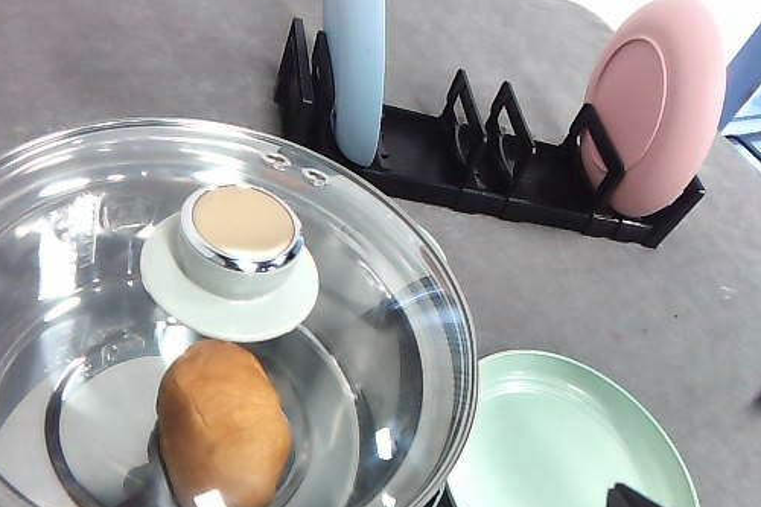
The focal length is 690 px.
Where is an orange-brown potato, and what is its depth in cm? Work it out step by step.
Location: (222, 425)
Opposite edges: (159, 427), (289, 427)
Size in the image = 289 - 159 = 130 px
Physical size ~ 6.2 cm
Depth = focal length * physical size / size in the image = 690 * 6.2 / 130 = 32.9 cm
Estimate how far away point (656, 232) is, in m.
0.724
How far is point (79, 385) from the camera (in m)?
0.376
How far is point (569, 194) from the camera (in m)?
0.720
